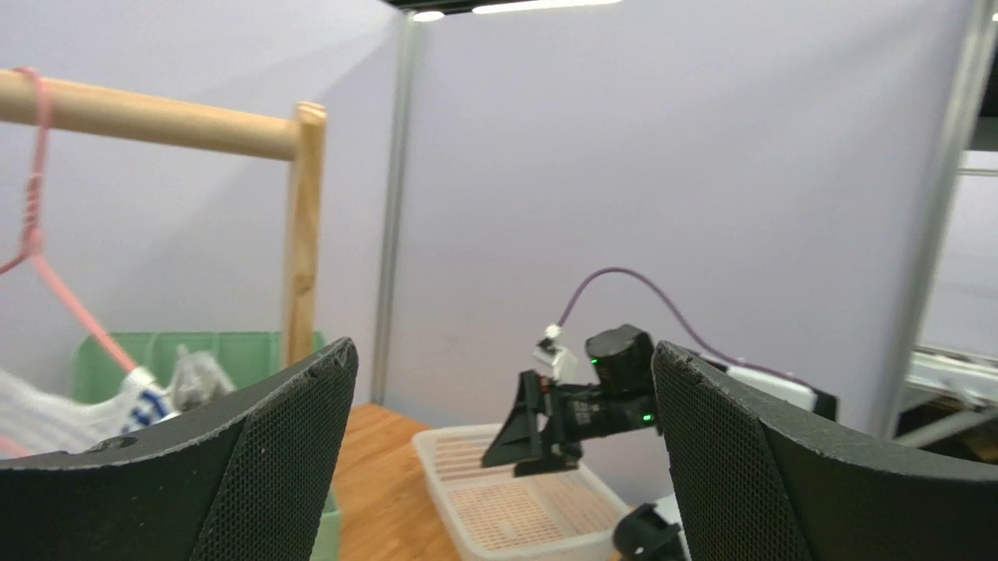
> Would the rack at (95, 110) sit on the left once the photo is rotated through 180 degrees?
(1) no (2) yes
1
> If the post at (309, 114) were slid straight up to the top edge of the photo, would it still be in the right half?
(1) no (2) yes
1
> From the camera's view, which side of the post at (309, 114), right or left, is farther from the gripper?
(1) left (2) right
1
